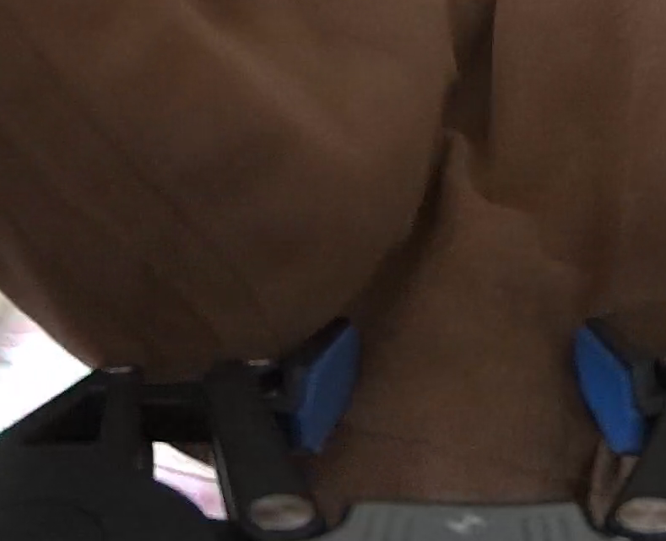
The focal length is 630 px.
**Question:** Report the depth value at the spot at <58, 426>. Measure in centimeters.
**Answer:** 8.4 cm.

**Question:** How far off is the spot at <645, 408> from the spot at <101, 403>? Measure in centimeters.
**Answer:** 8.0 cm.

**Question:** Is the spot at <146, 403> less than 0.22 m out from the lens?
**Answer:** Yep.

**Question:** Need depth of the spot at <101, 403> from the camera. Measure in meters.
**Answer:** 0.089 m.

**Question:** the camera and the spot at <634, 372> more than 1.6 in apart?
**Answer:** Yep.

